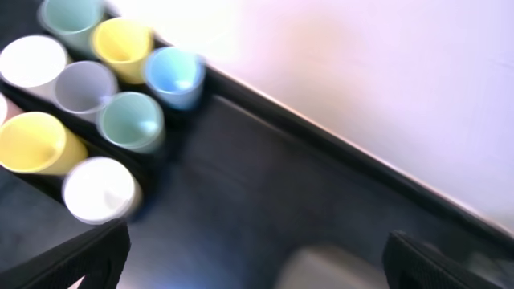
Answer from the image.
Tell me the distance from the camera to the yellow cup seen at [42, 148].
329 millimetres
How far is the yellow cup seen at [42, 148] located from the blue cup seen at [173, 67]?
196 millimetres
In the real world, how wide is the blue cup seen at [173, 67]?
77 millimetres
